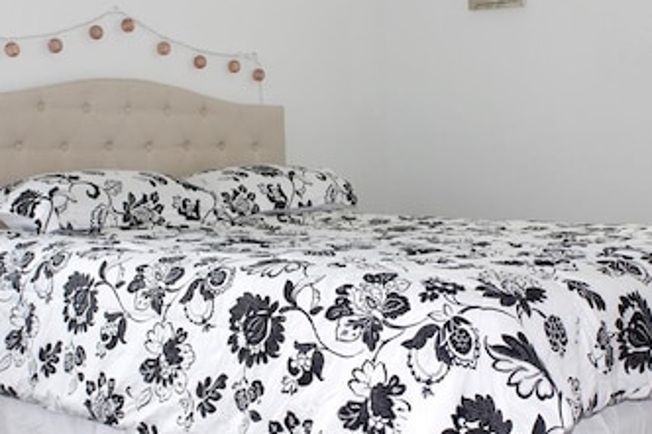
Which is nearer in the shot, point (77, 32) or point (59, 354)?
point (59, 354)

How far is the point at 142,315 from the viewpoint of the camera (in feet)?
8.05

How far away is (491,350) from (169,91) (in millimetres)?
2345

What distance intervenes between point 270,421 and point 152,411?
369mm

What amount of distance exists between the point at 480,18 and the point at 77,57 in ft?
5.75

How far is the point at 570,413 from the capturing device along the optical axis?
1893 millimetres

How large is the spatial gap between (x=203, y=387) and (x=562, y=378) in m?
0.76

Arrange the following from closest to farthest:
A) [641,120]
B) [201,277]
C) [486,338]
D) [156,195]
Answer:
[486,338], [201,277], [156,195], [641,120]

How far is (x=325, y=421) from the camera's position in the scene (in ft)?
6.59

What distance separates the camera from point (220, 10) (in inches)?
166

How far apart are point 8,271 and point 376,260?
1.14 metres

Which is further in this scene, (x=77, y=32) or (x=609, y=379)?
(x=77, y=32)

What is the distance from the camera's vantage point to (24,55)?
11.8 feet

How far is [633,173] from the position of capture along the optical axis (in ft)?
13.6

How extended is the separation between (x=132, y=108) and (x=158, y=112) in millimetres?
113

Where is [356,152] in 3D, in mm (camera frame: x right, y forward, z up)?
(137, 4834, 292)

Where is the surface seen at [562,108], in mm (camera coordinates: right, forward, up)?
(953, 4316, 435)

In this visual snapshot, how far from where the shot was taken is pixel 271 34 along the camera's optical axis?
4.43m

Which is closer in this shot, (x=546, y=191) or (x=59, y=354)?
(x=59, y=354)

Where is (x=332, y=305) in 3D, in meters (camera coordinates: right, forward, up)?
(0.01, 2.09, -0.17)

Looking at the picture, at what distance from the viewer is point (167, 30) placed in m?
4.03

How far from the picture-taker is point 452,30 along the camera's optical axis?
4656mm

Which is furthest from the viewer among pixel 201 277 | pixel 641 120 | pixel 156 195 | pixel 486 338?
pixel 641 120
